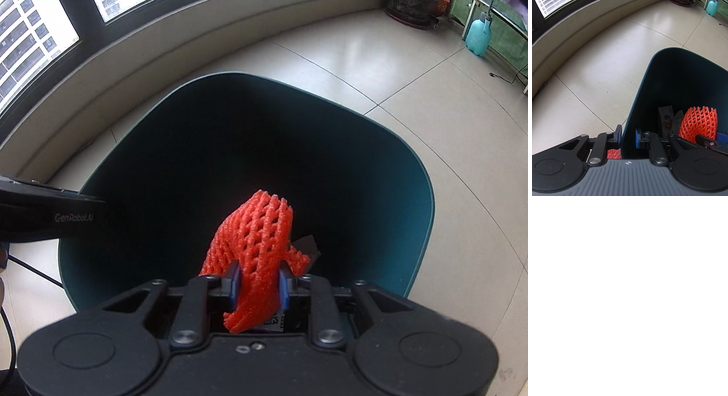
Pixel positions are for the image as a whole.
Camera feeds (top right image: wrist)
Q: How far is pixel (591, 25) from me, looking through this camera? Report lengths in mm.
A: Roughly 577 mm from the viewpoint.
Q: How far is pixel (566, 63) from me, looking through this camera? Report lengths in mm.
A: Roughly 569 mm from the viewpoint.
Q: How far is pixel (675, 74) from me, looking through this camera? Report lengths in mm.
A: Roughly 251 mm from the viewpoint.
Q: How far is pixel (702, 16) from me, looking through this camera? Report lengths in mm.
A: Roughly 787 mm from the viewpoint.
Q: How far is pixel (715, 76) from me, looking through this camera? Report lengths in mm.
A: Roughly 195 mm from the viewpoint.
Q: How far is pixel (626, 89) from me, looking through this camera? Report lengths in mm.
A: Roughly 492 mm from the viewpoint.
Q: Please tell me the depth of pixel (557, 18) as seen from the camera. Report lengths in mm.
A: About 398 mm.
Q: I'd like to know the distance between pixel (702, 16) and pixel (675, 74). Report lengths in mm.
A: Around 1193 mm.
